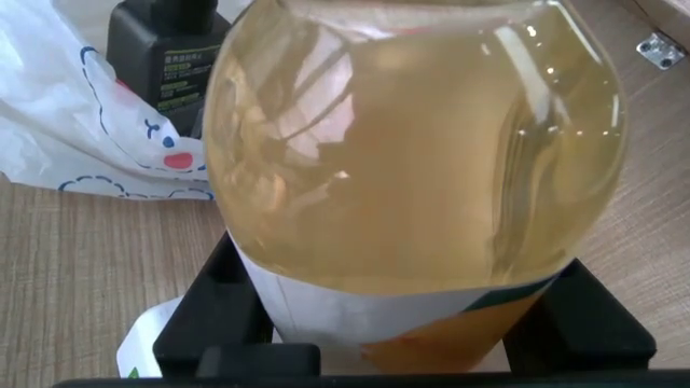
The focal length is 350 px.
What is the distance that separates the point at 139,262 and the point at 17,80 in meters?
0.109

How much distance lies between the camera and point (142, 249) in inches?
8.06

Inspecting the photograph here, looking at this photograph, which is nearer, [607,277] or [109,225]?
[109,225]

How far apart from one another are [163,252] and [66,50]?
114 millimetres

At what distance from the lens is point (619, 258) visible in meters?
0.316

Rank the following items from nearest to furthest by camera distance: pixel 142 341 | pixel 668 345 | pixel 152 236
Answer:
pixel 142 341 → pixel 152 236 → pixel 668 345

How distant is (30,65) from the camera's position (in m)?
0.168

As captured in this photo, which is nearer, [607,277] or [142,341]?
[142,341]

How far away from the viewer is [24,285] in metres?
0.166

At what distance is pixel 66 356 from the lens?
0.158m

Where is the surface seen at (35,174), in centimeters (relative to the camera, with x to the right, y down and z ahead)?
(-15.9, -1.0, 17.8)

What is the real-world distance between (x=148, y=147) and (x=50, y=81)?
0.185 feet

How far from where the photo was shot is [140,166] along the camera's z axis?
0.614 ft

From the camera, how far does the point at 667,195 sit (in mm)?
293

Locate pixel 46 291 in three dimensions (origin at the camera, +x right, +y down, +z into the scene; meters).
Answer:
(-0.144, 0.048, 0.169)

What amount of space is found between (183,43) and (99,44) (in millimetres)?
73

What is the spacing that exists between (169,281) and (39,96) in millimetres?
116

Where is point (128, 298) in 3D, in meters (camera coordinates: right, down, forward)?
(-0.115, 0.056, 0.185)

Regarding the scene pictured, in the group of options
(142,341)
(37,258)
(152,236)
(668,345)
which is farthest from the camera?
(668,345)

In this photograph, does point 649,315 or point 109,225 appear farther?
point 649,315

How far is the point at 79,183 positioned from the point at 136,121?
0.060m

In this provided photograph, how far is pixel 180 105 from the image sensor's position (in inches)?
8.49

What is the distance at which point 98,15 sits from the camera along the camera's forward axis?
0.221 metres
